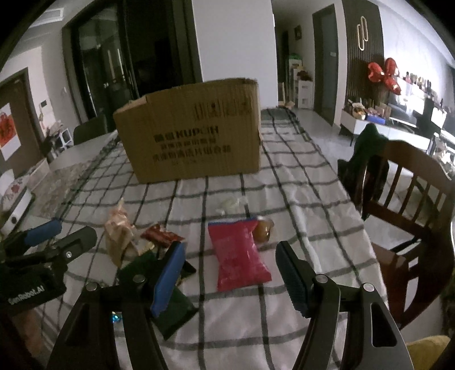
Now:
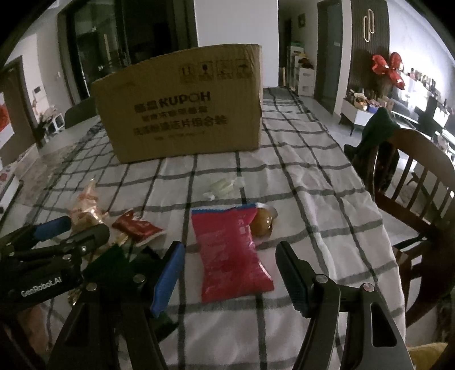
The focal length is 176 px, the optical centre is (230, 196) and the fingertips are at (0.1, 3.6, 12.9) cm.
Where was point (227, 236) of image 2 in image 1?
[235, 241]
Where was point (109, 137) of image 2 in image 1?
[128, 160]
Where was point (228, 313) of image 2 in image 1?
[237, 299]
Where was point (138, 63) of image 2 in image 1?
[153, 95]
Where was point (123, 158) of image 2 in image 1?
[142, 179]
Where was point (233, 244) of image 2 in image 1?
[240, 247]
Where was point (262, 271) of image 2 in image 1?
[262, 266]
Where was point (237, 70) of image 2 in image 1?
[239, 108]
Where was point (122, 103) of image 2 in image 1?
[143, 133]
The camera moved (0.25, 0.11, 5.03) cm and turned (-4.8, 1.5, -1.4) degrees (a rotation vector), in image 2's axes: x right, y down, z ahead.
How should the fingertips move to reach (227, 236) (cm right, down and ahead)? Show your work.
Same point in image 1: (235, 241)
Lens distortion: too large to triangulate
Depth ≈ 13.2 cm
Right of the camera = (x - centre x) × depth / focal length = (227 - 230) × 13.2 / 176 = -0.2 cm
Down from the camera = (y - centre y) × depth / focal length = (236 - 196) × 13.2 / 176 = 3.0 cm
From the fingertips = (right, down, depth) - fingertips = (-0.2, 3.0, 13.2) - (0.1, 3.6, 12.9) = (-0.3, -0.6, 0.3) cm
Would the fingertips close on that exact spot? yes
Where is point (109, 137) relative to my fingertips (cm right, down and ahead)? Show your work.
Same point in image 1: (128, 160)
Lens distortion: too large to triangulate
Depth ≈ 21.2 cm
Right of the camera ≈ -18.6 cm
Down from the camera ≈ -9.0 cm
From the fingertips = (right, down, depth) - fingertips = (-18.6, -9.0, 21.2) - (0.1, 3.6, 12.9) = (-18.7, -12.6, 8.3) cm
Would the fingertips close on that exact spot? no
